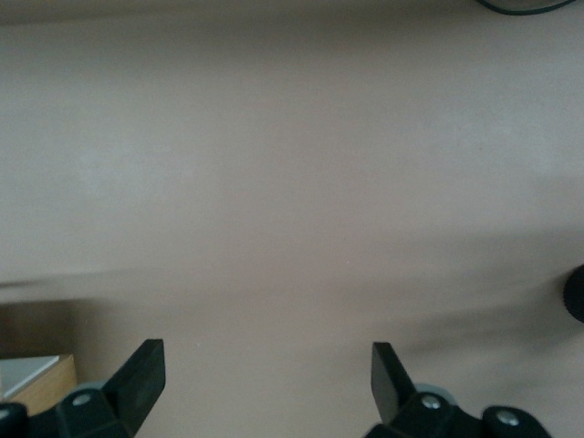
[request] what is distance between the spot at (x=179, y=258) and the spot at (x=163, y=396)
Give it in millimeters.
[reply] 222mm
[request] Depth of the spot at (x=163, y=396) from the viewer, in millimeters?
[reply] 550mm
[request] Distance of the spot at (x=113, y=96) from the lens, in millimeters?
[reply] 507mm
[request] what is distance of the spot at (x=448, y=274) to the camera
Give it in millimeters.
[reply] 532mm
